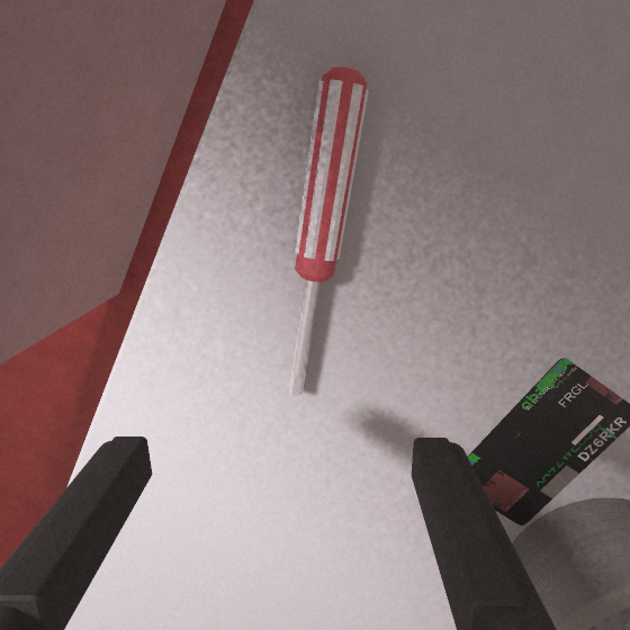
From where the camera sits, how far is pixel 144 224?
110.1 cm

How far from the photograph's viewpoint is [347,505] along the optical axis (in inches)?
9.07

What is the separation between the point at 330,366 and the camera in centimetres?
20.5

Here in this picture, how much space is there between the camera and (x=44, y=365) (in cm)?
123.0

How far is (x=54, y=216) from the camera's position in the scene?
2.233 ft

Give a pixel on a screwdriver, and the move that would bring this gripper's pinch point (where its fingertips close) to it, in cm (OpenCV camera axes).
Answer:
(326, 196), offset (1.3, -8.0, 5.8)

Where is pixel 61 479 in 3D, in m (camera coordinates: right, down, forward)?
(-0.806, 0.524, 1.355)

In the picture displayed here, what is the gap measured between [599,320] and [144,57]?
80.3 cm

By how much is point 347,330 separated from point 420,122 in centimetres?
9.3

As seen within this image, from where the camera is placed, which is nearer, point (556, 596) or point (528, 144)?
point (528, 144)

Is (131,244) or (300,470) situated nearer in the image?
(300,470)

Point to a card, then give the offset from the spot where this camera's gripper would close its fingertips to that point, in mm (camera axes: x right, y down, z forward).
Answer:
[548, 440], offset (126, 28, 110)

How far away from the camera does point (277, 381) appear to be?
8.17 inches

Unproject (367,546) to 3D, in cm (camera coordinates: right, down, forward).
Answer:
(2.9, 13.0, 23.9)

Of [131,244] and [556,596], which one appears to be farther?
[131,244]

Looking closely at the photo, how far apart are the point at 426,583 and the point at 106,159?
2.612ft

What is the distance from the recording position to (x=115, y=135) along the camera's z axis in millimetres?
748

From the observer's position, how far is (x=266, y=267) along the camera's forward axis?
0.190m

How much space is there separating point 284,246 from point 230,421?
93 millimetres
